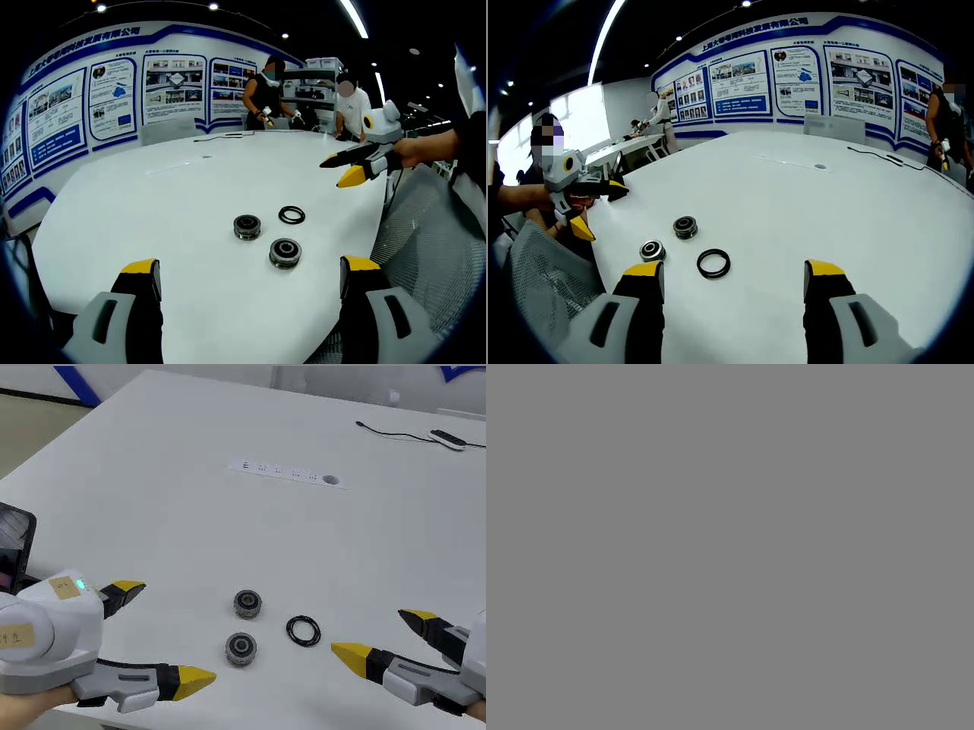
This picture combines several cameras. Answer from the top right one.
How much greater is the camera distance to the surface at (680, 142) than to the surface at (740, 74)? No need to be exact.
5 ft
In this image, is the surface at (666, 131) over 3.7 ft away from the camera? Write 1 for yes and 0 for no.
1
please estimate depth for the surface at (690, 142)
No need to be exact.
11 ft
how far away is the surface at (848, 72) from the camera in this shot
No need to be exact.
4 ft
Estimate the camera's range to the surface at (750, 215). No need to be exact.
1 ft
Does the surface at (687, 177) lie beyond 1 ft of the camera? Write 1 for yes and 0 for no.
1
